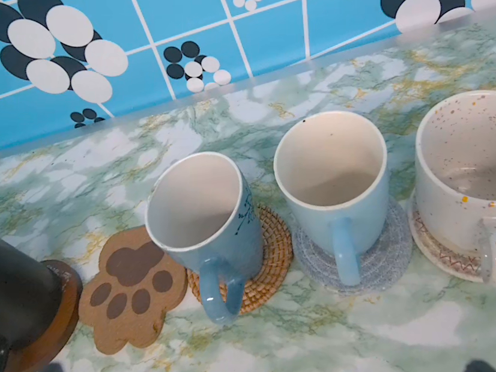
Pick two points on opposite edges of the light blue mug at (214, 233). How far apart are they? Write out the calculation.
True span ≈ 6.8 cm
Edges: (177, 261), (253, 205)
Span in the image = √((253 - 177)² + (261 - 205)²) = 94 px
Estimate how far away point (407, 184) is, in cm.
38.6
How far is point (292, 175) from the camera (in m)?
0.326
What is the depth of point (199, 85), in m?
0.583
